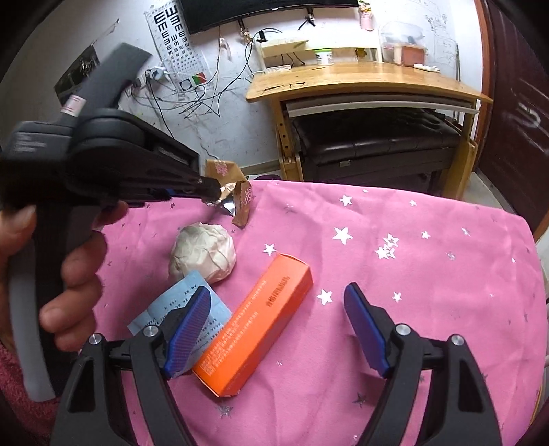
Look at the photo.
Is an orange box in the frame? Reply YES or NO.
YES.

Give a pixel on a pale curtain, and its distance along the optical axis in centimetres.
The camera can't see the pale curtain from here.

